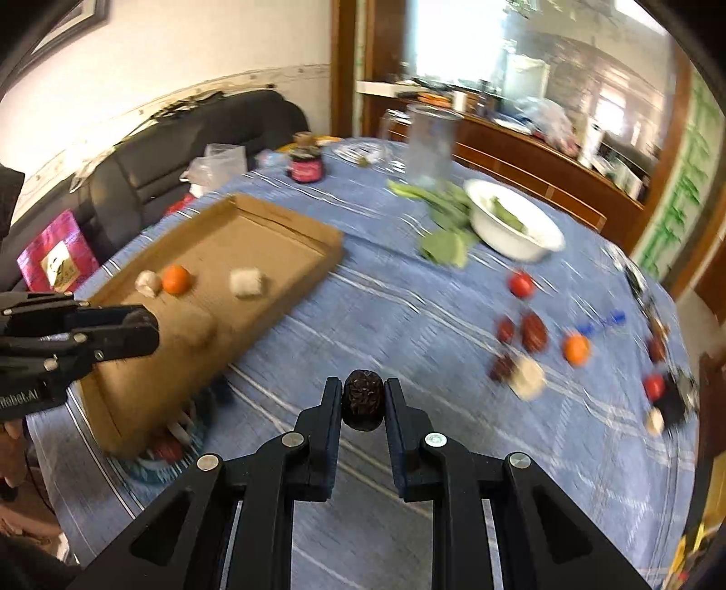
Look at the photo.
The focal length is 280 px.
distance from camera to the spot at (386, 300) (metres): 0.273
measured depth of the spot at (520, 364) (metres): 0.206
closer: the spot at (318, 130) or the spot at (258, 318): spot at (258, 318)
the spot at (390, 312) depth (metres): 0.263
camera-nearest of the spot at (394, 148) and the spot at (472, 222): spot at (472, 222)
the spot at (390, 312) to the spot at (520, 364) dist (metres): 0.130
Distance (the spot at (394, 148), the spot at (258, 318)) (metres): 0.531
